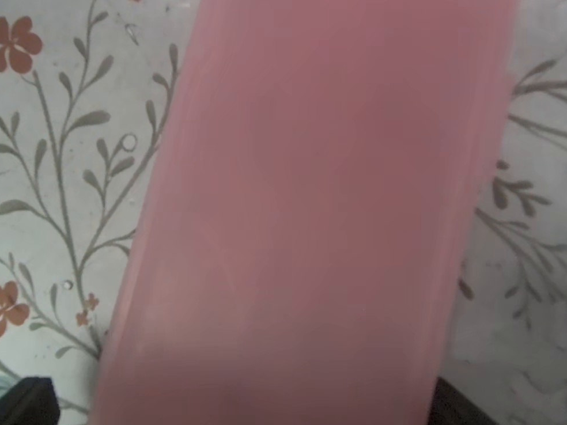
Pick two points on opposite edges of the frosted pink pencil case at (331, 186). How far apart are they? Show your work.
Physical size ≈ 8.9 cm
Endpoints: (160, 143), (469, 221)
Size in the image = √((469 - 160)² + (221 - 143)²) = 319 px
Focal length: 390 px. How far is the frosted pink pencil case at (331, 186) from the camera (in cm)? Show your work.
Distance from the camera = focal length × physical size / size in the image = 390 × 8.9 / 319 = 10.9 cm
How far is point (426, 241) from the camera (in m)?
0.105
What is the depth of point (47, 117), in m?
0.125
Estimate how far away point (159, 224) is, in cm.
11.5
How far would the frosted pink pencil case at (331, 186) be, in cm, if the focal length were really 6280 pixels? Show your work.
Distance from the camera = focal length × physical size / size in the image = 6280 × 8.9 / 319 = 175.2 cm
